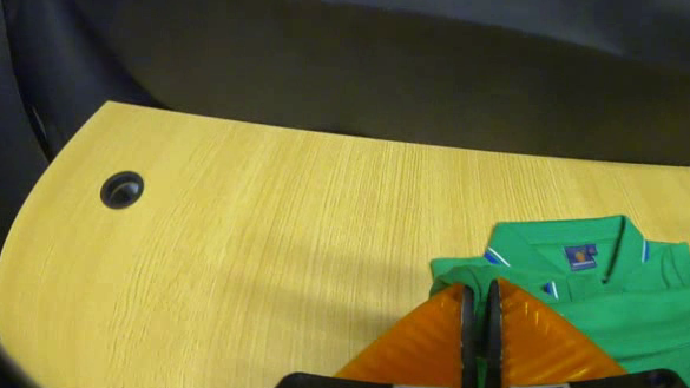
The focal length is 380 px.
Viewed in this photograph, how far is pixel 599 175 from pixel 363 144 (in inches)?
10.50

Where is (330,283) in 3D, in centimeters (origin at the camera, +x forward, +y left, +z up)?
(28.2, 1.5, -7.6)

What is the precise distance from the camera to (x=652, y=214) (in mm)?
308

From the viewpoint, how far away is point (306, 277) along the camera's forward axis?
28.5 centimetres

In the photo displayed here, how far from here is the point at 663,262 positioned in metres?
0.262

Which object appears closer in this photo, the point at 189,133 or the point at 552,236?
the point at 552,236

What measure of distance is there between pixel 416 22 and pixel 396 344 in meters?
0.279

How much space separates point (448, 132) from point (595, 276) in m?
0.218

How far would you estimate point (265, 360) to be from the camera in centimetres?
24.0

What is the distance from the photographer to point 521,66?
0.952 feet

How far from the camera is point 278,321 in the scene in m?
0.260

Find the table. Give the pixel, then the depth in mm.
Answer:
(230,254), 298 mm

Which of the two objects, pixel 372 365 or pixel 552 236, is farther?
pixel 552 236

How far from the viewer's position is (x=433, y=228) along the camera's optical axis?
31.5 cm

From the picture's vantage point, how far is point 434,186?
0.348 metres

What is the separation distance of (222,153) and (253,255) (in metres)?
0.140

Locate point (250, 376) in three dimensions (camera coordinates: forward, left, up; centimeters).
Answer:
(23.0, 7.8, -14.2)

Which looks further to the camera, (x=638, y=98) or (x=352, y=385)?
(x=638, y=98)
